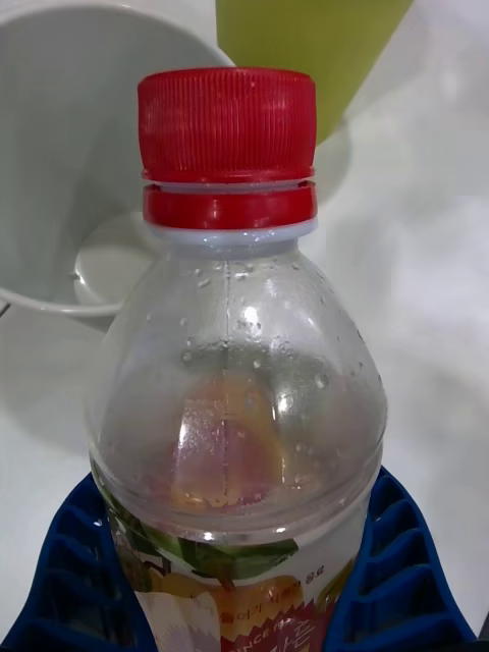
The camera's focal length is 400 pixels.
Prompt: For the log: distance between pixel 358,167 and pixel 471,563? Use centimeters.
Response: 47.5 cm

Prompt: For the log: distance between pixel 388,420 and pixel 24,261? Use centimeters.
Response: 40.1 cm

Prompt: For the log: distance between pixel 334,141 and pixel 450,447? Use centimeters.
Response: 39.9 cm

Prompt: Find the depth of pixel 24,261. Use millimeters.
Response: 346 mm

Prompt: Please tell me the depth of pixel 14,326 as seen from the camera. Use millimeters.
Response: 426 mm

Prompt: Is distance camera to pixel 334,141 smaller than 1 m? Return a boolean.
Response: true

